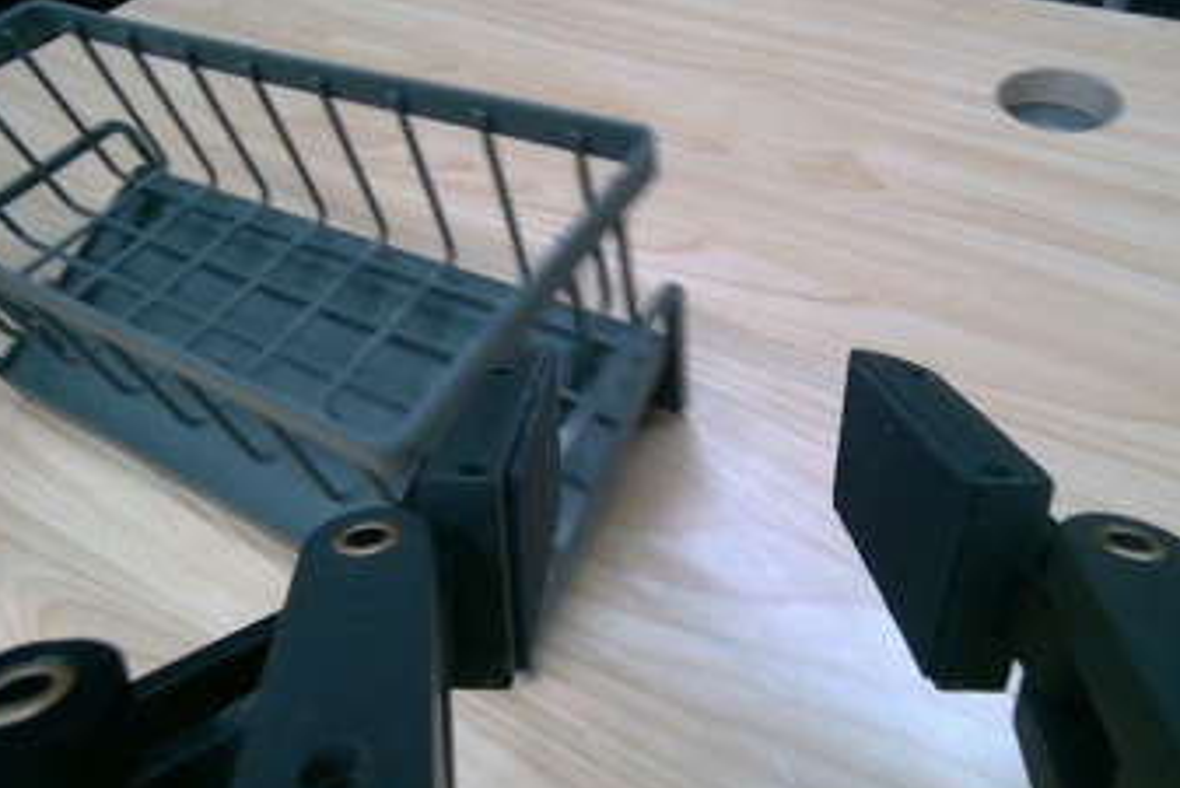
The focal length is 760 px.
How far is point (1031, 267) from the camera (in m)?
0.27
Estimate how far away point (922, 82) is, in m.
0.34
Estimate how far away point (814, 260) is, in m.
0.28
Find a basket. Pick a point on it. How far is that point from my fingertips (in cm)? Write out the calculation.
Where the fingertips would meet: at (699, 429), depth ~ 11.2 cm
Basket: at (239, 239), depth ~ 26.0 cm
Forward = object depth - fingertip depth = 26.0 - 11.2 = 14.8 cm
Right of the fingertips ~ -14.6 cm
Down from the fingertips ~ -5.6 cm
Straight-line distance = sqrt(forward**2 + right**2 + down**2) = sqrt(14.8**2 + (-14.6)**2 + (-5.6)**2) = 21.5 cm
